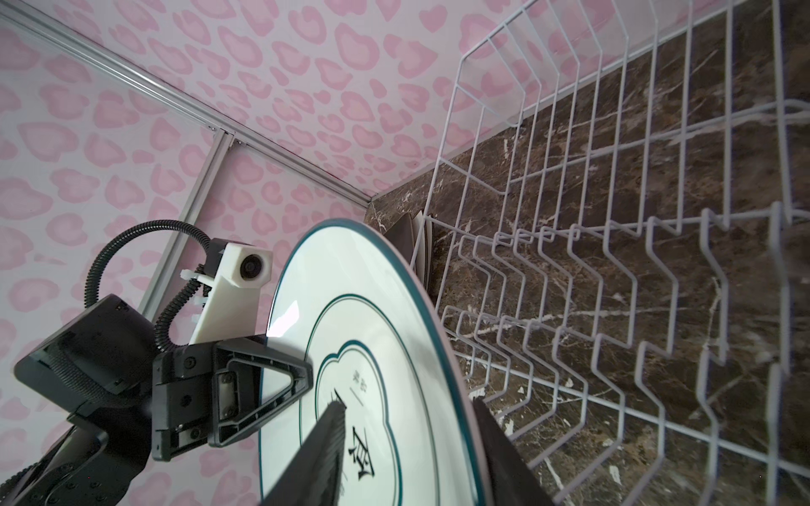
[request] Tell me the along-axis distance from the gripper's tips to the round white plate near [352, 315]. Answer in centimeters. Leave out the unit.
[reply] 5.3
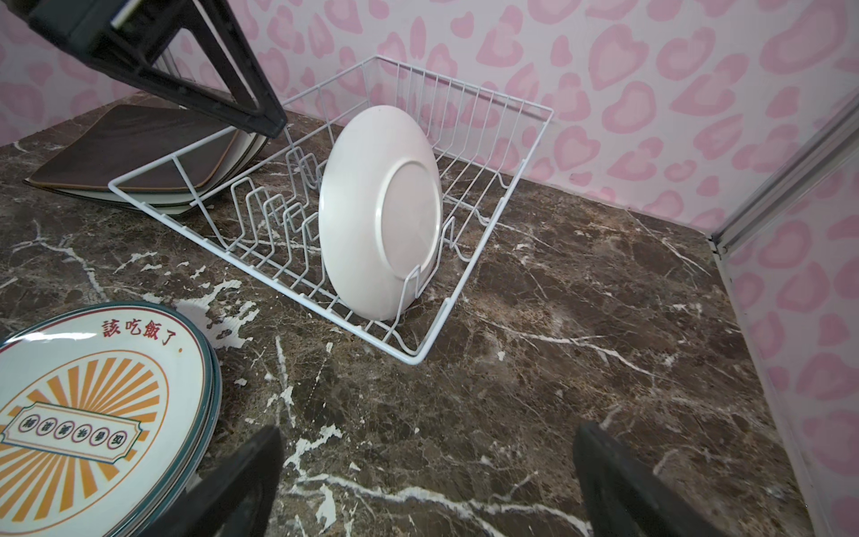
[request] Tell me the along-axis distance from the gripper's tips to the round white plate near [380, 191]. Answer in centimeters. Leave out the unit.
[reply] 19.2
